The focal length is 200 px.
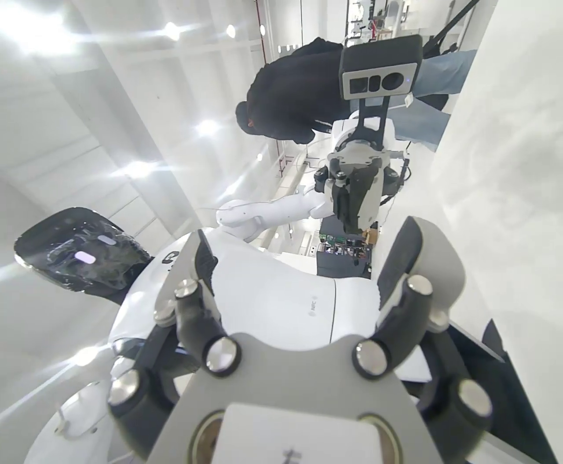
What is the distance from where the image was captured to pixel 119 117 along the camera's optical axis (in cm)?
303.8

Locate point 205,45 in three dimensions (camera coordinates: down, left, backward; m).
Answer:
(-3.477, 1.888, -3.967)

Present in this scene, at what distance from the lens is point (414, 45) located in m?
0.16

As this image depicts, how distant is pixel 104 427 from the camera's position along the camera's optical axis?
27.7 centimetres

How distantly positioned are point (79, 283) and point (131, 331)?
0.24 meters

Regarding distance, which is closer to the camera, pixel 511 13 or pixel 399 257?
pixel 399 257

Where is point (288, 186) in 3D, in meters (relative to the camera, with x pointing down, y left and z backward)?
(-1.077, 0.342, -6.934)

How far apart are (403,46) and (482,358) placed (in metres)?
0.71

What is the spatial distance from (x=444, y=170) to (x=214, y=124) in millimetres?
5010

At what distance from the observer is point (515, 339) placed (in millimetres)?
233

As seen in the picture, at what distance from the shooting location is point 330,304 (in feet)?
1.23

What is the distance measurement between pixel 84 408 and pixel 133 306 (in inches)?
5.55

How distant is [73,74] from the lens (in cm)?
253.0

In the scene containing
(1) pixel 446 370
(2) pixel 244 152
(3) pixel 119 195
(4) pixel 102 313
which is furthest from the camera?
(2) pixel 244 152

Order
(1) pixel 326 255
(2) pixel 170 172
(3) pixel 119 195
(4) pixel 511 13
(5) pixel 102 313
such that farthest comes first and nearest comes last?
(1) pixel 326 255, (2) pixel 170 172, (3) pixel 119 195, (5) pixel 102 313, (4) pixel 511 13

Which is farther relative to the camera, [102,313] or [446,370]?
[102,313]

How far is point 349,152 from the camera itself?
0.768 feet

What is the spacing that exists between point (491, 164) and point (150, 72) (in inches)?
183.37

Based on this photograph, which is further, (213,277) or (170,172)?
(170,172)

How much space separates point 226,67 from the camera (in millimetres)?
4481

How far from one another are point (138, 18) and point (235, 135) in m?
2.42

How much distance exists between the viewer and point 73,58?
2496 mm

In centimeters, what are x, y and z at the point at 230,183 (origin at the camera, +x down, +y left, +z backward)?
(-91.3, 181.3, -523.1)
